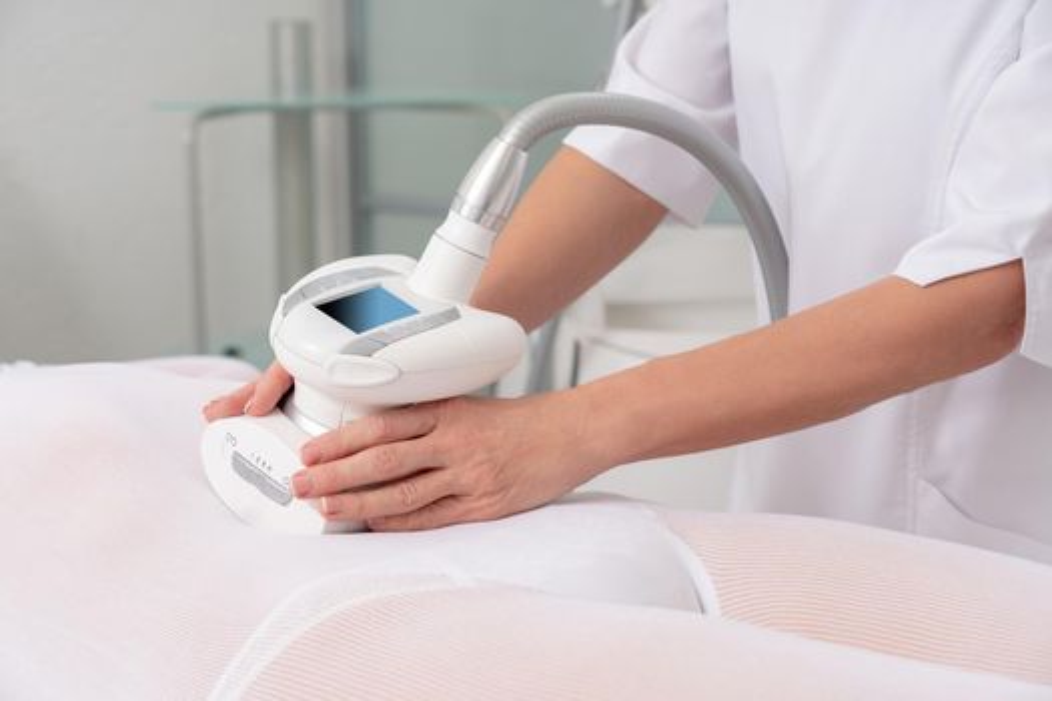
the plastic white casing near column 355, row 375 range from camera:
42.6 inches.
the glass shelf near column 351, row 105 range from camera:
118.6 inches.
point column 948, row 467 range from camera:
53.8 inches.
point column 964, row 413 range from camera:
53.4 inches.
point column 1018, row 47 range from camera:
49.5 inches.
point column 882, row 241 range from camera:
53.9 inches.
